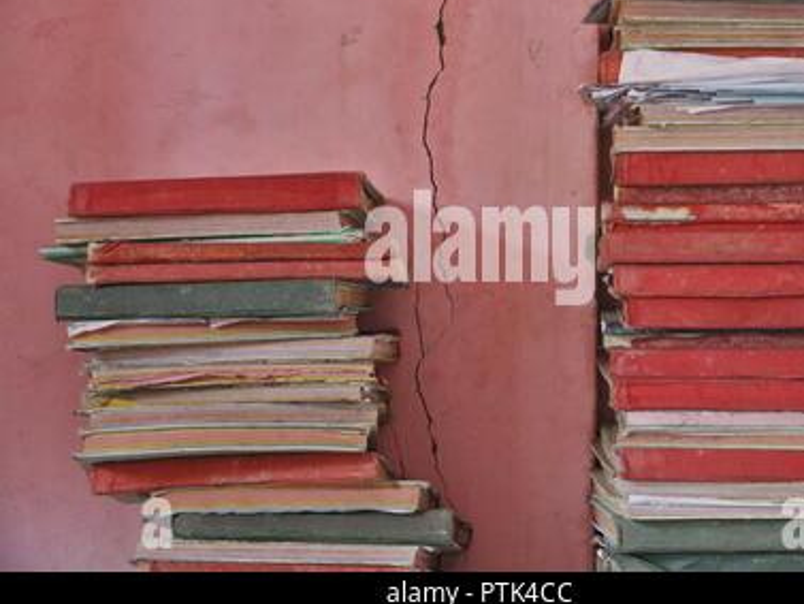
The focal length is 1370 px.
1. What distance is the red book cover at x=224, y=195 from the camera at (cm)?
~144cm
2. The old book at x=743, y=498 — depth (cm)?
~140cm
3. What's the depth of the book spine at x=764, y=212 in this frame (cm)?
~141cm
